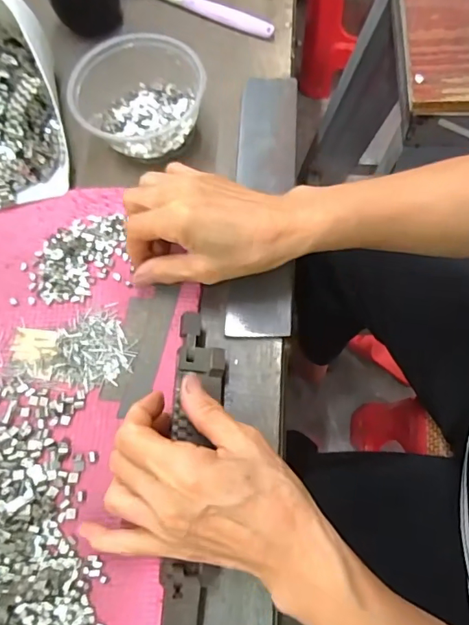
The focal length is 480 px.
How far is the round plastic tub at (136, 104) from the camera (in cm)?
40.6
